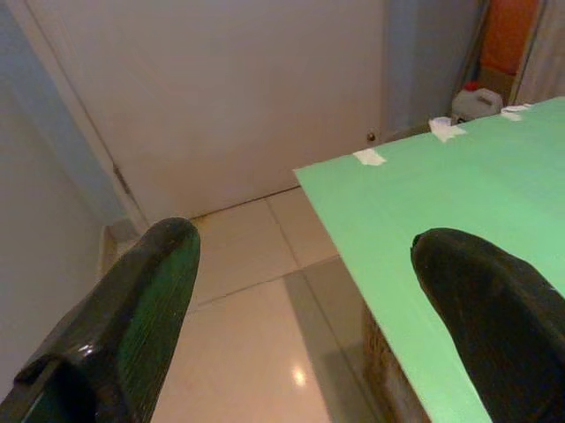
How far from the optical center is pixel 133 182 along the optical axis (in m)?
1.093

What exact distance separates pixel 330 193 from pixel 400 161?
0.121 meters

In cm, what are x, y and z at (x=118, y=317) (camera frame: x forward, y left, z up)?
(6.0, 2.8, -1.8)

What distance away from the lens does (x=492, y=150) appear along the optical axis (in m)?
0.520

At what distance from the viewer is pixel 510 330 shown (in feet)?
0.217

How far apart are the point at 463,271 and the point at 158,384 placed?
0.229ft

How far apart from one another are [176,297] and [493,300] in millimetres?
67

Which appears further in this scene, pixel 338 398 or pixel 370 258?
pixel 338 398

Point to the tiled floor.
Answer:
(247, 291)

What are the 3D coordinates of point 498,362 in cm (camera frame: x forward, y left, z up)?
(7.0, -4.1, -2.9)

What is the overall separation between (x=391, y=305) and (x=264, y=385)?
0.593 m

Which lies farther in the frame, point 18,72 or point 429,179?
point 18,72

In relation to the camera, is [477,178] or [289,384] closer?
[477,178]

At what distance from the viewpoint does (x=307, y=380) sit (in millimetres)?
824

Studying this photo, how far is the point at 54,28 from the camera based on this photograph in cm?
81.9

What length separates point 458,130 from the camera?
0.572 metres

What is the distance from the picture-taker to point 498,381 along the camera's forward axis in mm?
70

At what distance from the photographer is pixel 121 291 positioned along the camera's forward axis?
2.57 inches
